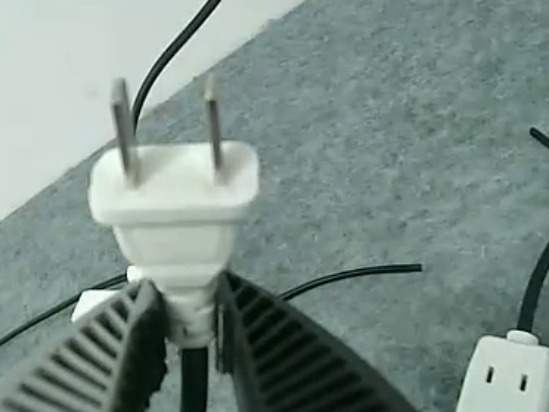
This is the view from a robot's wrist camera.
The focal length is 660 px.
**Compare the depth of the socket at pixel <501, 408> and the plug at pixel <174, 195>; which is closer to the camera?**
The plug.

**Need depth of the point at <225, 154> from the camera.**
Approximately 9.8 centimetres.

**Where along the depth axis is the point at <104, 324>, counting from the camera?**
Approximately 10.8 centimetres.

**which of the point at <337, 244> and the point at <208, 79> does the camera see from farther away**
The point at <208, 79>.

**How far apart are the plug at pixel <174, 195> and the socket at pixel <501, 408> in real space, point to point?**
Approximately 19.8 centimetres.

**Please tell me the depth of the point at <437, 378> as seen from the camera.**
Approximately 28.7 centimetres.

